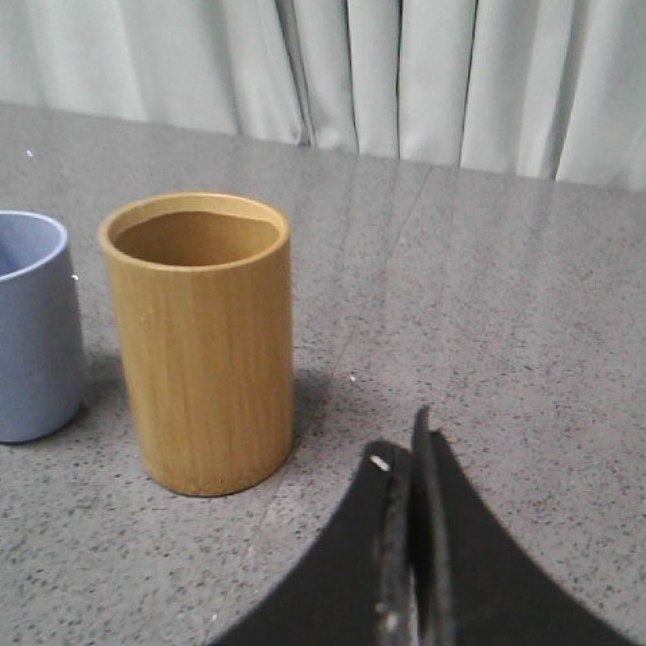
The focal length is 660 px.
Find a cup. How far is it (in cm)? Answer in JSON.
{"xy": [216, 252], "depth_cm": 34.3}
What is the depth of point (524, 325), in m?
0.488
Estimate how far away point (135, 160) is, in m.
0.705
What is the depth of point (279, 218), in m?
0.315
